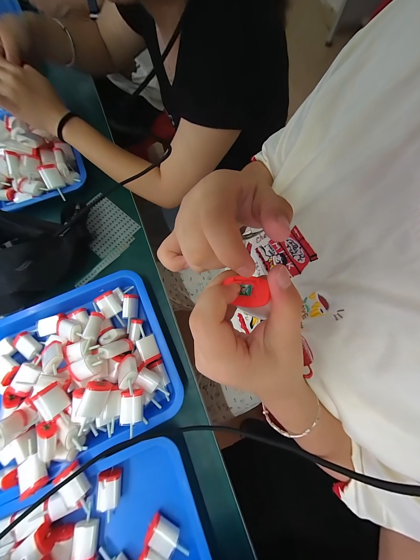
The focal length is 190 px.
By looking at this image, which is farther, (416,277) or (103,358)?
(103,358)

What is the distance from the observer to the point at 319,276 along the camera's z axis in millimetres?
178

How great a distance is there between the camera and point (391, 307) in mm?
136

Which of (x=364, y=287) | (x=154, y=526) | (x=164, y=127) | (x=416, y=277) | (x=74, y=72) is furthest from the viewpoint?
(x=164, y=127)

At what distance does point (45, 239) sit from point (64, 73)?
1.395ft

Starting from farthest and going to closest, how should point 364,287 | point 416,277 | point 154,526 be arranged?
point 154,526 → point 364,287 → point 416,277

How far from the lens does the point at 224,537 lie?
0.283 m

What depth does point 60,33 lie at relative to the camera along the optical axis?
0.381 metres

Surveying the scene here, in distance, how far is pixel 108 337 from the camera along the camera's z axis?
0.320 meters

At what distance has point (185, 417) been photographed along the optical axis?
33.4 centimetres

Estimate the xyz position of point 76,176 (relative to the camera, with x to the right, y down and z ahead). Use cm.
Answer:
(-28.7, -22.2, 41.5)

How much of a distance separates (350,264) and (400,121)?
103 mm

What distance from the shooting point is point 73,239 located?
364 millimetres

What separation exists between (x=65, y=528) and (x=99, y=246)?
17.80 inches

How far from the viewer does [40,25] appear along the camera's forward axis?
35.2cm

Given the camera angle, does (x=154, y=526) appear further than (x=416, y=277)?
Yes

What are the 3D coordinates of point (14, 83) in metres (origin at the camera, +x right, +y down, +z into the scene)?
(-0.304, -0.305, 0.301)

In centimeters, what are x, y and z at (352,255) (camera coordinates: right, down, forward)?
(11.6, -2.0, 15.8)

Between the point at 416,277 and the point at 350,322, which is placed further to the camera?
the point at 350,322

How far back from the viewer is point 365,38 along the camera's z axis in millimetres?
158

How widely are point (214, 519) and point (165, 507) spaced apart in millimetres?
76

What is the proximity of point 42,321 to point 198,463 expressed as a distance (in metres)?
0.365

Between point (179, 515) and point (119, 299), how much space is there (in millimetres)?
351
